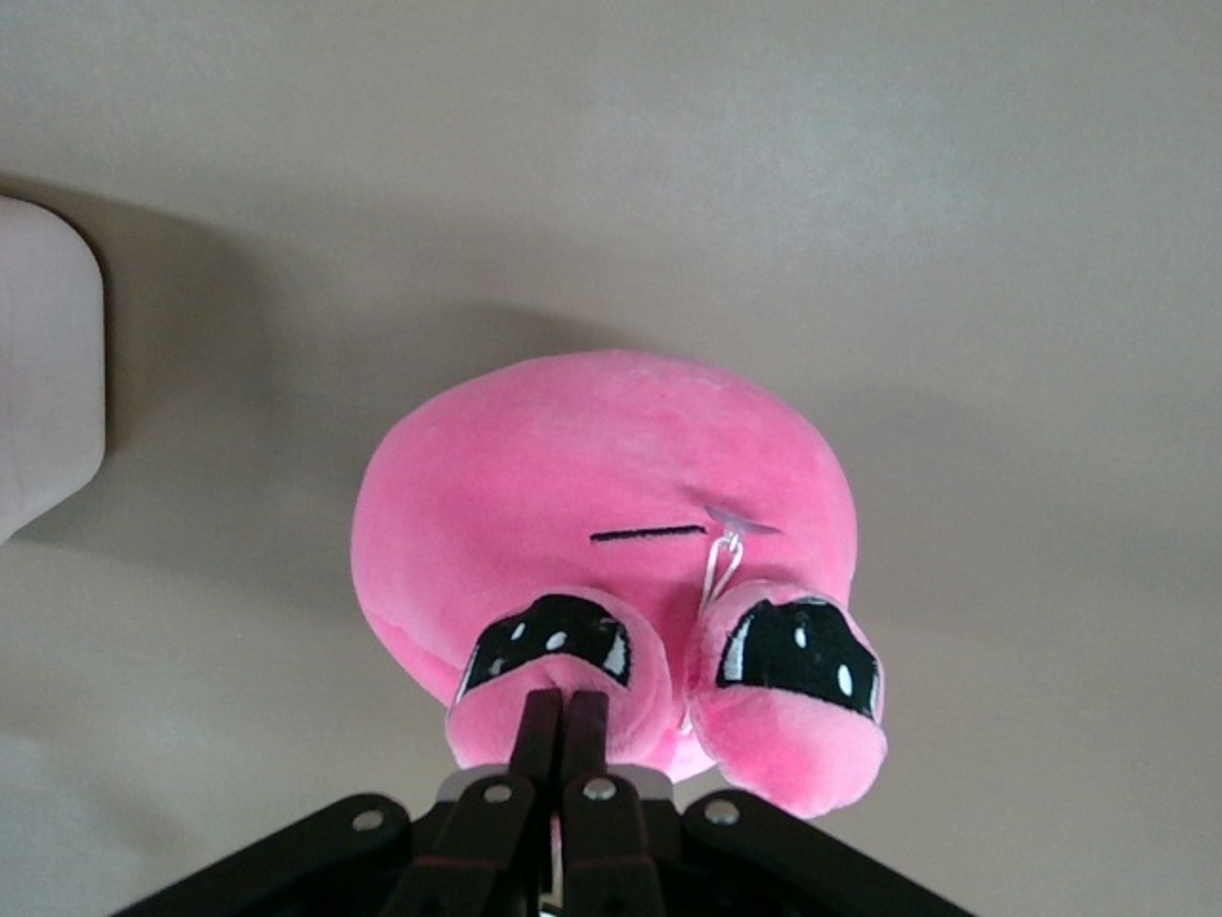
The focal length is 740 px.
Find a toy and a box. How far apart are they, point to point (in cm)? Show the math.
Toy: at (594, 478), depth ~ 21.8 cm
Box: at (39, 365), depth ~ 40.9 cm
Offset across the image ~ 32.2 cm
Depth offset = 40.9 - 21.8 = 19.1 cm
Straight-line distance = sqrt(offset across the image**2 + depth offset**2) = sqrt(32.2**2 + 19.1**2) = 37.4 cm
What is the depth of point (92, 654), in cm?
57.8
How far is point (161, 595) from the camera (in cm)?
55.7
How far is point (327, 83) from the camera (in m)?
0.432
